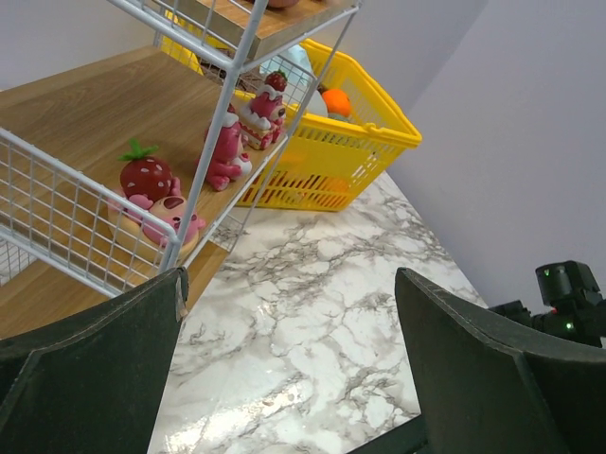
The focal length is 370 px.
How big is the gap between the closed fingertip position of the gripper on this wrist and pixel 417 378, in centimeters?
5.9

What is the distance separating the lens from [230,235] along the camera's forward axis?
2.108 ft

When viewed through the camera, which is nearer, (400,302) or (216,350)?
(400,302)

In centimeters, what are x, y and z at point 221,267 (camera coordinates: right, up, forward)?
(-13.4, -5.7, 58.8)

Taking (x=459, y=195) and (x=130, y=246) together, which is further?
(x=459, y=195)

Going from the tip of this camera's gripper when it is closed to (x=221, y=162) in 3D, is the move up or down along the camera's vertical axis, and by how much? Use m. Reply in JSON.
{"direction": "up", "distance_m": 0.076}

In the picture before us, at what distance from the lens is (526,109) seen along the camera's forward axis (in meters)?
0.853

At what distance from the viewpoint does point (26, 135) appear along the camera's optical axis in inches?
10.48

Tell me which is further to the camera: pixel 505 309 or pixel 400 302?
pixel 505 309

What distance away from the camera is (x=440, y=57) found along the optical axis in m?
0.993

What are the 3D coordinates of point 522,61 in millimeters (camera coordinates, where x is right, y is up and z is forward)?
(509, 399, 861)

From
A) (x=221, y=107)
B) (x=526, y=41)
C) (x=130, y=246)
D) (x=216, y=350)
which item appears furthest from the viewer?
(x=526, y=41)

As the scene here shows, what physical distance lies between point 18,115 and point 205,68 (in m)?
0.287

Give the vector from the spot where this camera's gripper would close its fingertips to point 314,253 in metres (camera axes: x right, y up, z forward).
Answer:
(0.024, -0.023, 0.567)

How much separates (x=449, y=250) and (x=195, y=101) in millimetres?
818

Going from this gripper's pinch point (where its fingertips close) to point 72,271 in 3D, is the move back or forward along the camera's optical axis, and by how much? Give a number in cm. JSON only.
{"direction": "forward", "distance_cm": 7.8}

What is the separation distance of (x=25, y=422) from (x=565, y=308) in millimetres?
653

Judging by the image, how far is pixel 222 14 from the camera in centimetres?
12.5

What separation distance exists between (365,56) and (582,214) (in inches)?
23.51

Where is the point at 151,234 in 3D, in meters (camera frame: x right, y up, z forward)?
(-0.097, -0.002, 0.231)

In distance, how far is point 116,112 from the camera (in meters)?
0.328

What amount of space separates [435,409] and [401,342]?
590mm

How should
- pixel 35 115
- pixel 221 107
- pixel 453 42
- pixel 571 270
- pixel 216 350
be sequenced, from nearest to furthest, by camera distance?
pixel 221 107
pixel 35 115
pixel 216 350
pixel 571 270
pixel 453 42

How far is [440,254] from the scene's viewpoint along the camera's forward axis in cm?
93.8

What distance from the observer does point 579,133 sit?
77.3cm

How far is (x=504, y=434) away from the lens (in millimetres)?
71

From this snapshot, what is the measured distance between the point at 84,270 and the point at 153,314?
0.140 meters
